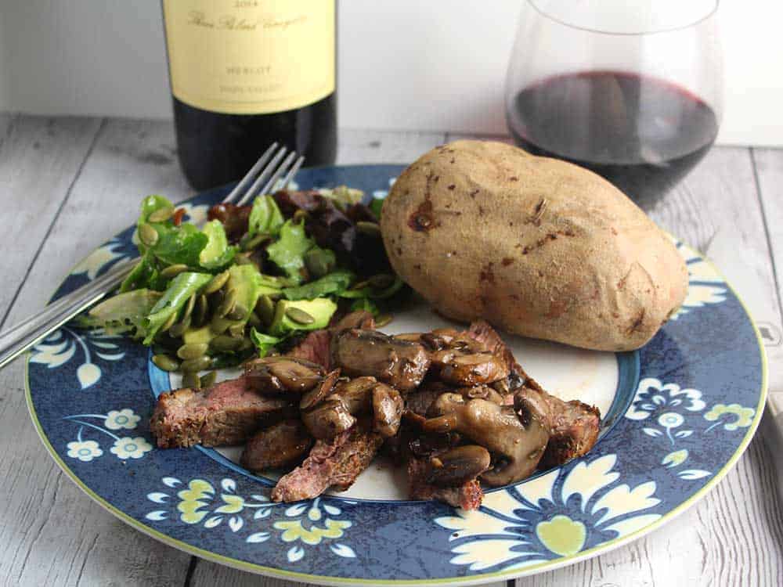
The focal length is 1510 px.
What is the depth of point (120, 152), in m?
0.766
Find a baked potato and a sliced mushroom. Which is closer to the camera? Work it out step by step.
Baked potato: at (531, 248), depth ~ 55.4 cm
Sliced mushroom: at (495, 432), depth ~ 50.1 cm
Comparison: 50.1 < 55.4
Closer: sliced mushroom
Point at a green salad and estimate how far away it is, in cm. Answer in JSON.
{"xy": [247, 277], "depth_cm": 57.5}
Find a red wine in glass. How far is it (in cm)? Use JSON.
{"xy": [616, 127], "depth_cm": 64.9}
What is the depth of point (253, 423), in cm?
52.0
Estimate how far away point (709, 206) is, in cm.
72.9
